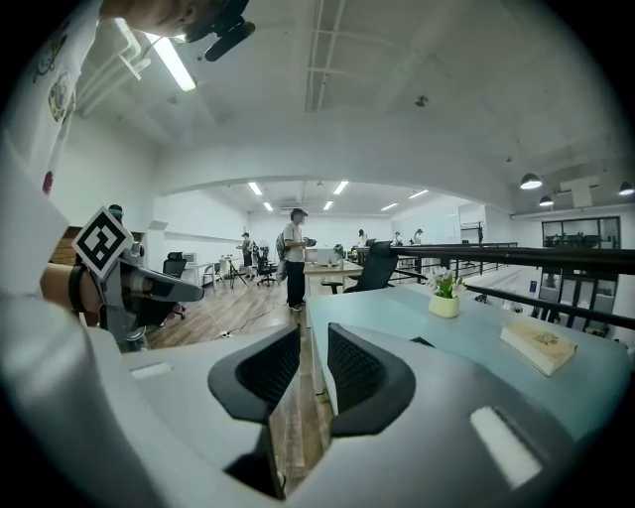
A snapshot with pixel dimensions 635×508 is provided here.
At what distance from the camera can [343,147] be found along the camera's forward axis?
2031mm

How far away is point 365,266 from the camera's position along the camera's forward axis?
5.302ft

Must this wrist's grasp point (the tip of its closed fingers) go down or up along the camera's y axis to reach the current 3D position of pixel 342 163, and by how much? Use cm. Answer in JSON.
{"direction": "up", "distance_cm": 141.4}

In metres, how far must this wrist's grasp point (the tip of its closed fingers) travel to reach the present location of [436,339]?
0.493

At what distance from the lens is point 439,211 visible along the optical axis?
3.962 metres

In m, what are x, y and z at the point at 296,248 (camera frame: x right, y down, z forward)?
(-0.314, -0.044, 2.263)

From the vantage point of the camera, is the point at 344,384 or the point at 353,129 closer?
the point at 344,384

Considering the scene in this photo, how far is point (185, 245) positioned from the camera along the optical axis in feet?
9.451

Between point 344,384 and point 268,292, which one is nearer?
point 344,384

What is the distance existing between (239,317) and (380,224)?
5156mm

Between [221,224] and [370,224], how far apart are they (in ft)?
16.590

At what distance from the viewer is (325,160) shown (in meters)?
2.069

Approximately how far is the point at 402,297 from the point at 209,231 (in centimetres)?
468.4

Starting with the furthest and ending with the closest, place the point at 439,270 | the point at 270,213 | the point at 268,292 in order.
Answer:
1. the point at 270,213
2. the point at 268,292
3. the point at 439,270

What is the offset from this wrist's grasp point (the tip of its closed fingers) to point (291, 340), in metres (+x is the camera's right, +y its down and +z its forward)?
(-0.010, 0.005, -0.019)

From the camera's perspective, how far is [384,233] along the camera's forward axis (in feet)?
16.956

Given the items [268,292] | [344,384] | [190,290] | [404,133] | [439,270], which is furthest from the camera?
[268,292]

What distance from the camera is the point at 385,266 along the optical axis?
1.327 meters

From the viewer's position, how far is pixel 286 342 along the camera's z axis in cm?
8.4

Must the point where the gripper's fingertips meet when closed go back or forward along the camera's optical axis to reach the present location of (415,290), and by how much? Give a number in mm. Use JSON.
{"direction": "forward", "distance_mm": 717}

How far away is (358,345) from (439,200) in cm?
581.5

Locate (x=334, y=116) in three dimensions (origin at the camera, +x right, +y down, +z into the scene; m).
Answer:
(0.288, -2.146, 1.898)

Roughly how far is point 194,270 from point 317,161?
11.486 ft

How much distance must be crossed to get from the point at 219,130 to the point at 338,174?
2.107 metres

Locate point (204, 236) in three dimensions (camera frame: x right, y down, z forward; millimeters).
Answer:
(-3046, -403, 3523)

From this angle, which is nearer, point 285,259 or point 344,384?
point 344,384

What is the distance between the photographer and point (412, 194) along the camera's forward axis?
433.9 centimetres
